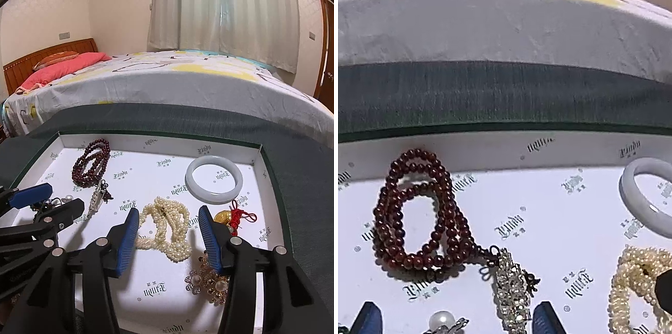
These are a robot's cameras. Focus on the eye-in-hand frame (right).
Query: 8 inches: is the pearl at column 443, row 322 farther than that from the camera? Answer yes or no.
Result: No.
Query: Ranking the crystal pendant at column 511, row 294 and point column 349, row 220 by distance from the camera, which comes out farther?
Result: Point column 349, row 220.
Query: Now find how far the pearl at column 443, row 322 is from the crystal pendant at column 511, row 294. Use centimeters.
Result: Approximately 3.4 centimeters.
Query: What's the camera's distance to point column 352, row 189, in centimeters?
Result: Approximately 18.9 centimeters.
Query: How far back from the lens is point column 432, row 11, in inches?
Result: Approximately 14.9 inches.
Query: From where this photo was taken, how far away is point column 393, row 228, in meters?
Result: Approximately 0.161 meters.
